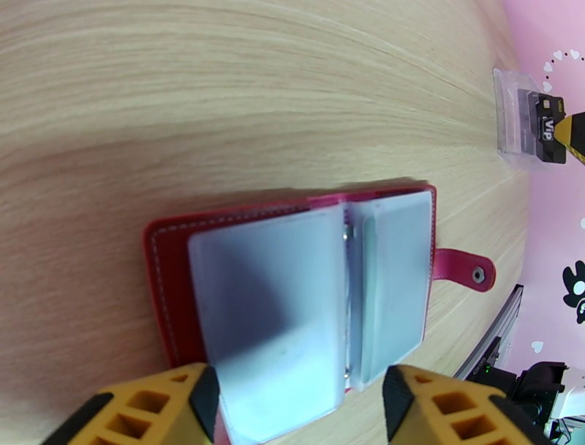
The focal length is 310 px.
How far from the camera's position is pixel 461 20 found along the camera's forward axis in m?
0.200

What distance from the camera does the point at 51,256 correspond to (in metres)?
0.063

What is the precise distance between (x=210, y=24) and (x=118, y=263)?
80mm

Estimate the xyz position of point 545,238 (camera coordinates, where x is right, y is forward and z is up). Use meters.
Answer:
(0.526, 0.471, -0.021)

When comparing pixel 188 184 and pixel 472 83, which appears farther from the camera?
pixel 472 83

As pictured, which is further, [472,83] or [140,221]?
[472,83]

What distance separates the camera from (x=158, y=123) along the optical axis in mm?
78

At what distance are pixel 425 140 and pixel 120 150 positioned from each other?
0.157m

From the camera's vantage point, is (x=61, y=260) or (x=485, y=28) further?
(x=485, y=28)

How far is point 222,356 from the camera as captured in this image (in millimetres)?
90

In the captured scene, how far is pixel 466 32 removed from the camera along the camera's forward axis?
20.6cm

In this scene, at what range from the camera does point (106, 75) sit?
0.212 ft

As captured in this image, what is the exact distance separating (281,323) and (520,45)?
69.8 cm

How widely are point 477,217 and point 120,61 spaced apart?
274mm

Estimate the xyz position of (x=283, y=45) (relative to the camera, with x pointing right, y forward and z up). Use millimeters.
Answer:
(-4, 98, 67)

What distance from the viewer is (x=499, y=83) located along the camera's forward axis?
0.841 feet

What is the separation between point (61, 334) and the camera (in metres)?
0.065
